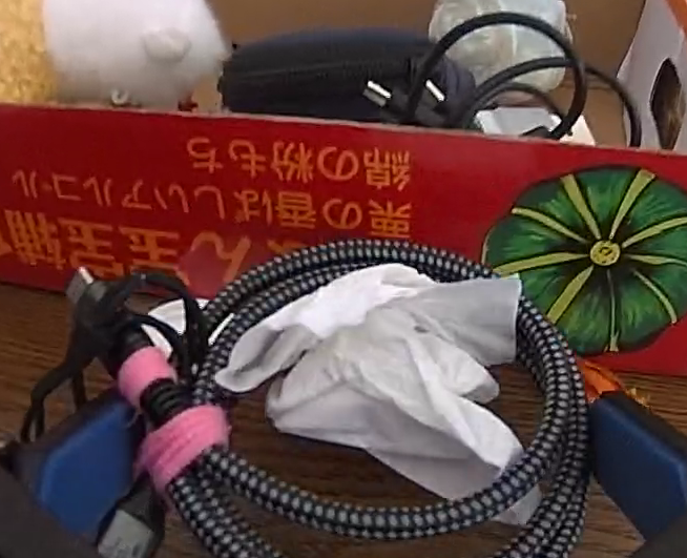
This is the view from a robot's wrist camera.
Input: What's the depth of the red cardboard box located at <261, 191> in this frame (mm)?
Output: 204 millimetres
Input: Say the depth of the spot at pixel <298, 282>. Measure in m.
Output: 0.152 metres
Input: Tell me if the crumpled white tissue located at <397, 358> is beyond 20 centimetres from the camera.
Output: no
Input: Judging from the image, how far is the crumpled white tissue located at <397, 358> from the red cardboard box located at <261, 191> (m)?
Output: 0.083 metres
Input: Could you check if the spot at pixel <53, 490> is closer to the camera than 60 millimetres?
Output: no
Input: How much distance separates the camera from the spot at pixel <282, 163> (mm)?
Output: 196 millimetres
